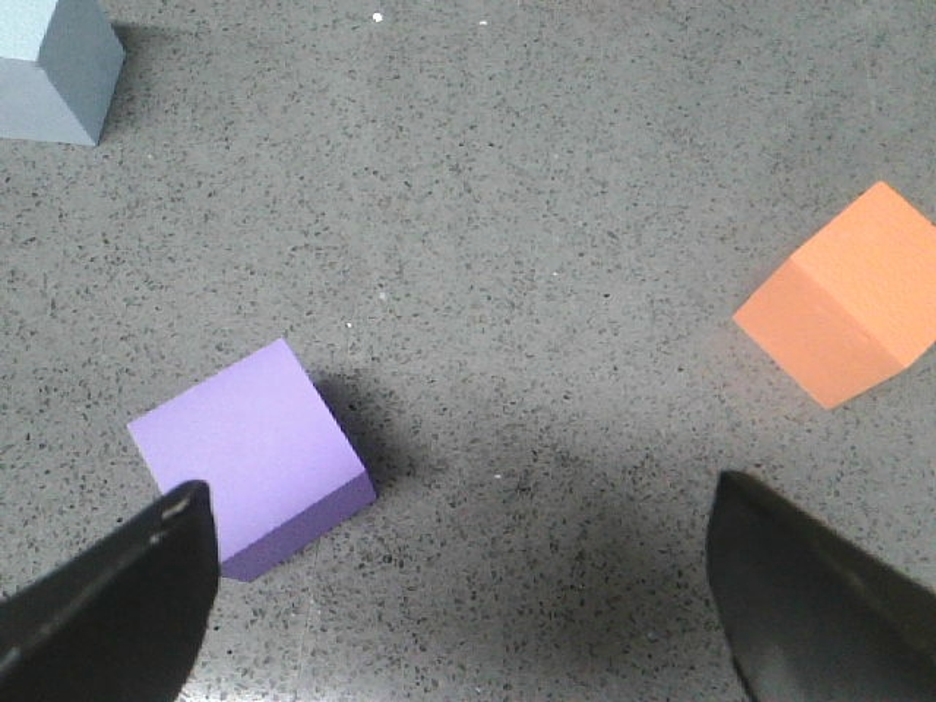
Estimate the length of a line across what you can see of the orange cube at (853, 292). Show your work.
Physical span ~ 5.8 cm
Opposite edges: (806, 245), (917, 356)
Span in the image = sqrt((917 - 806)**2 + (356 - 245)**2) = 157 px
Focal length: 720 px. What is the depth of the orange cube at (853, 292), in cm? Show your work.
Depth = focal length * physical span / span in the image = 720 * 5.8 / 157 = 26.6 cm
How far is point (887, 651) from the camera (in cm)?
7.2
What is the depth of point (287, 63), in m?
0.386
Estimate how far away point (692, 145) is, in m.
0.381
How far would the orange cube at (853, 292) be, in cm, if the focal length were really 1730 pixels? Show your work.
Depth = focal length * physical span / span in the image = 1730 * 5.8 / 157 = 63.9 cm
